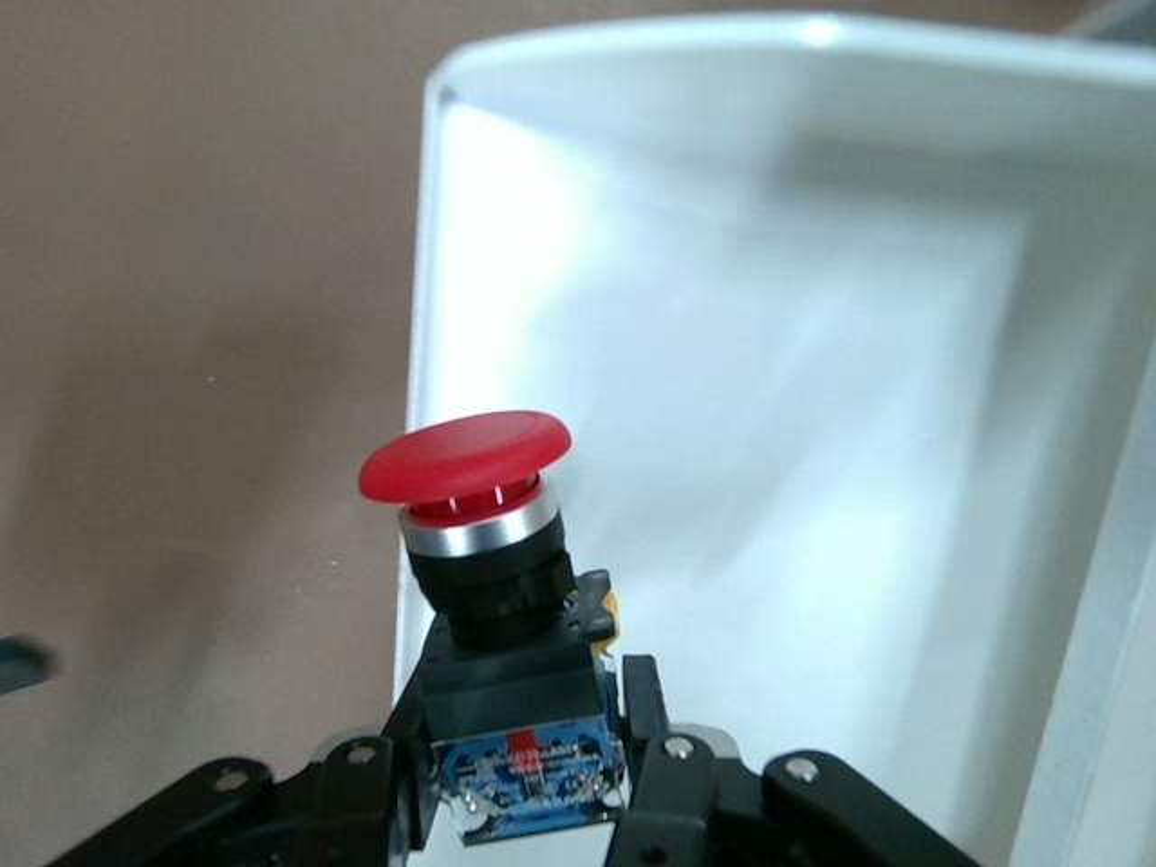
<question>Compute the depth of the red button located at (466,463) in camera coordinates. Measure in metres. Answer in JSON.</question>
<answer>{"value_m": 0.126}</answer>
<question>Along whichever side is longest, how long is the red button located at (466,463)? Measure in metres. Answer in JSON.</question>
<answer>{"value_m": 0.039}</answer>
